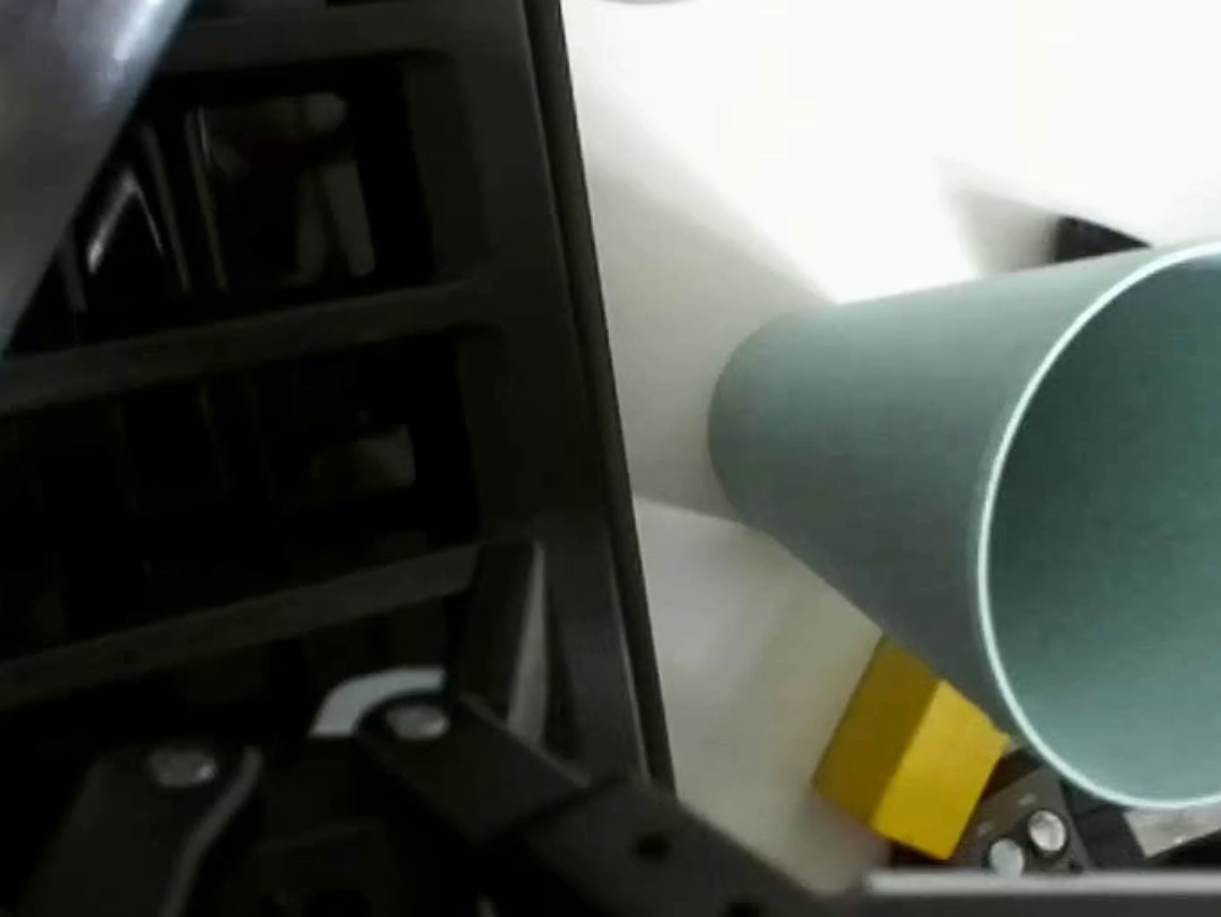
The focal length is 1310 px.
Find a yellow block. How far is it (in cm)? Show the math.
Position in the image: (919, 745)
Opposite edges: (843, 716), (983, 785)
Span in the image = sqrt((983 - 843)^2 + (785 - 716)^2) = 156 px
Actual span ≈ 3.7 cm
Distance = focal length * actual span / span in the image = 1310 * 3.7 / 156 = 31.1 cm
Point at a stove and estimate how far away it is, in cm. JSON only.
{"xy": [298, 409], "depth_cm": 27.3}
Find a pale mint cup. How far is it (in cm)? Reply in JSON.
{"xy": [1078, 498], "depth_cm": 25.8}
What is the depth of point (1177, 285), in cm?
22.2
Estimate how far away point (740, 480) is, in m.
0.295
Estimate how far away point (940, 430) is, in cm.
19.9
